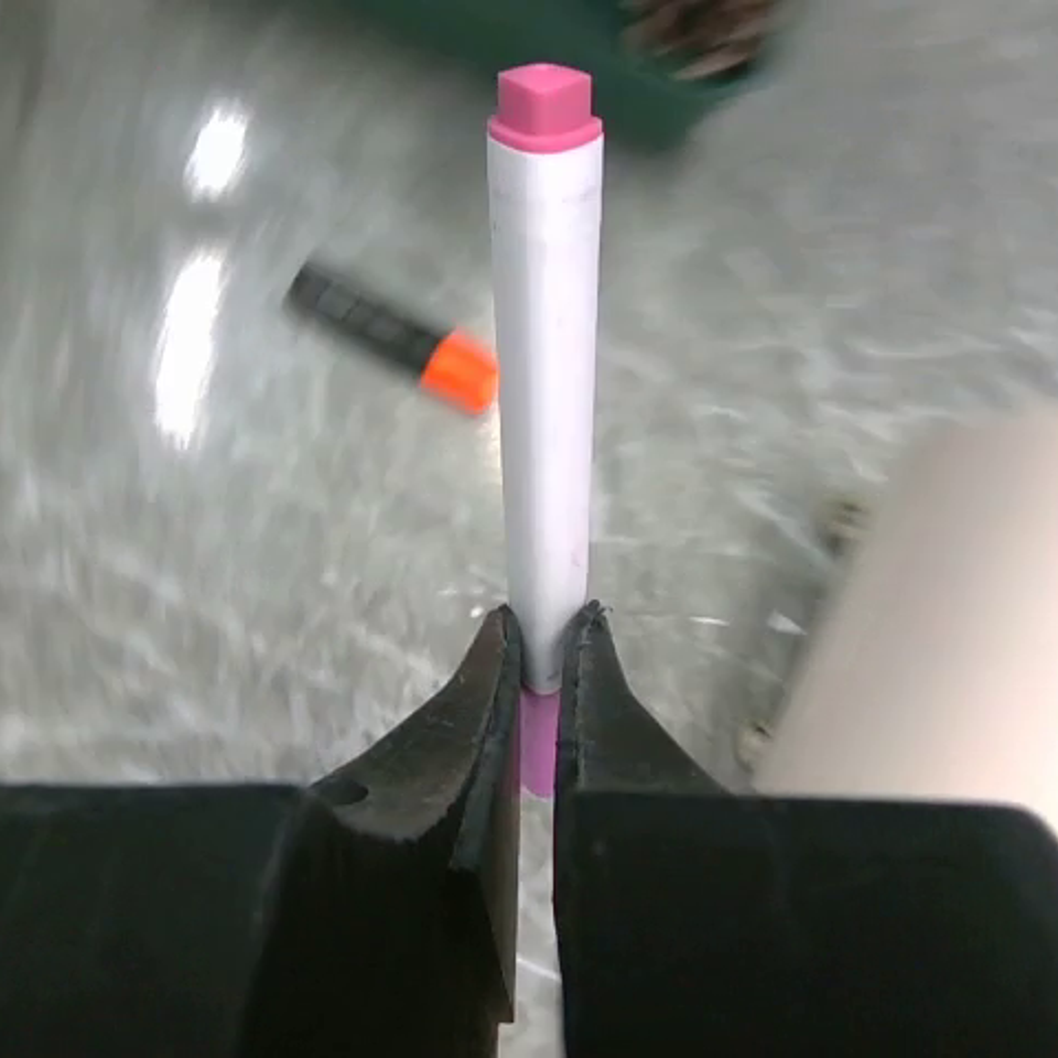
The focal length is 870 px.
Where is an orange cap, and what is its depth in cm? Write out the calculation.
Location: (461, 373)
Edge pixels: (450, 400), (481, 344)
Apparent span = √((481 − 450)² + (400 − 344)²) = 64 px
Real span ≈ 3.0 cm
Distance = focal length × real span ÷ apparent span = 870 × 3.0 ÷ 64 = 40.8 cm
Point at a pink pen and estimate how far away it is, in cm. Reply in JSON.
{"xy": [545, 133], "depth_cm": 9.0}
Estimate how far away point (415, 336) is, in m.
0.398
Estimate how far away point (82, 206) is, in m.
0.382
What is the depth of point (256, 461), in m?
0.398
